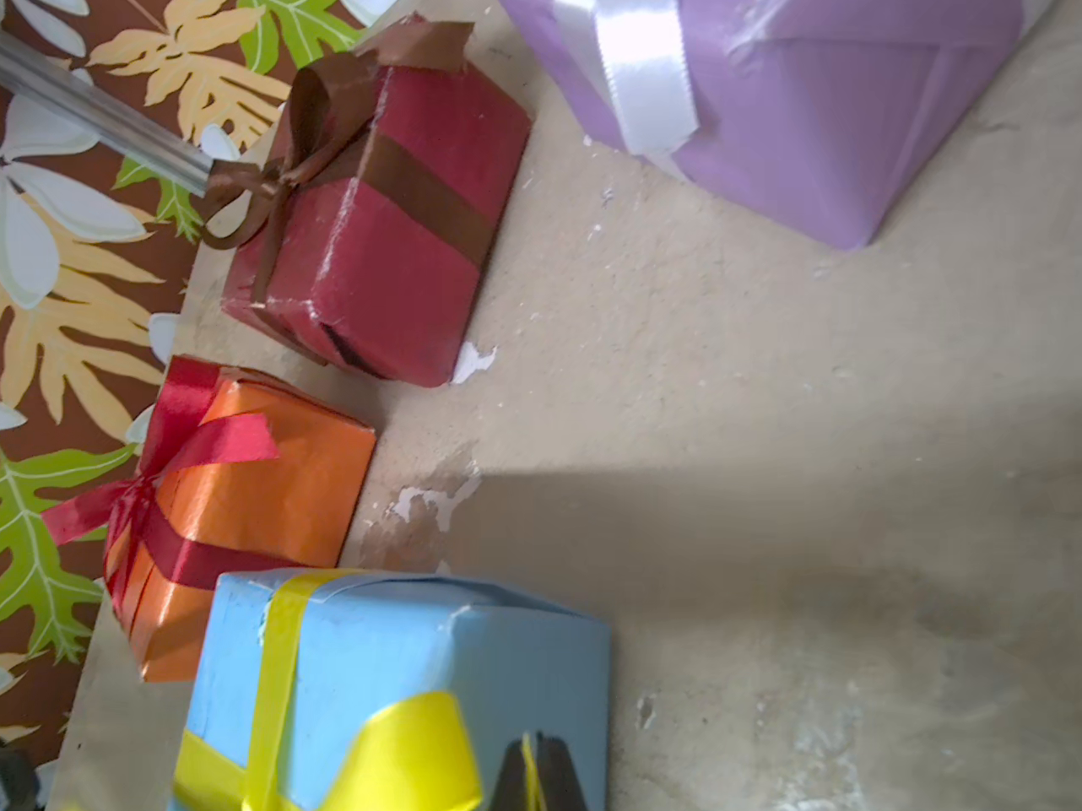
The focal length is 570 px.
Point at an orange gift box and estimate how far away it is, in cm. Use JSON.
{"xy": [239, 494], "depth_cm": 26.9}
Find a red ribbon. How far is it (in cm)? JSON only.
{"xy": [188, 441], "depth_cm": 27.4}
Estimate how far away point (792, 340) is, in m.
0.17
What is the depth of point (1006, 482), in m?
0.13
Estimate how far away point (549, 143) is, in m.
0.28
